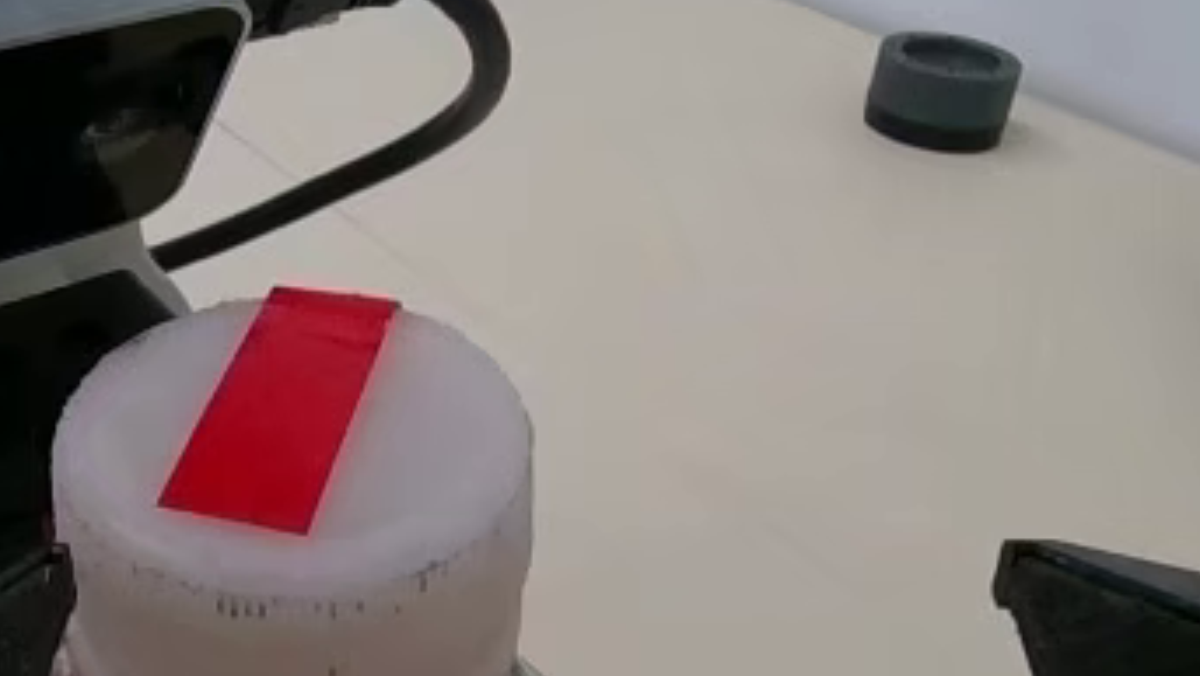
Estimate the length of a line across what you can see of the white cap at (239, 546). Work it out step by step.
Real size ≈ 3.7 cm
Edges: (71, 546), (530, 546)
Apparent size = 530 - 71 = 459 px
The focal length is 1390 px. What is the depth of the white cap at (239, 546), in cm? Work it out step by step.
Distance = focal length * real size / apparent size = 1390 * 3.7 / 459 = 11.2 cm
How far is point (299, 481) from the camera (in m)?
0.111
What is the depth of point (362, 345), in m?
0.126
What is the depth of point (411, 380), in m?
0.122
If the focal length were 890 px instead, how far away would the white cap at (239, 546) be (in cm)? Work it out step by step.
Distance = focal length * real size / apparent size = 890 * 3.7 / 459 = 7.2 cm
